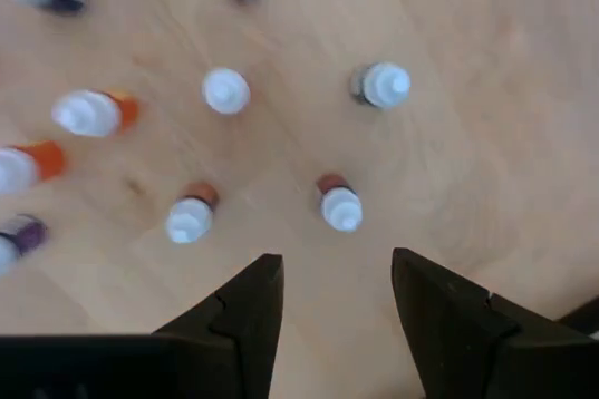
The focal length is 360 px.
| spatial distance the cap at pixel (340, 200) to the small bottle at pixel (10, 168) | 0.14m. |
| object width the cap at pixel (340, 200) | 0.02m. |
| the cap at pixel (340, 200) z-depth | 0.17m. |
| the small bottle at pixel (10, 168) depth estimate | 0.15m. |
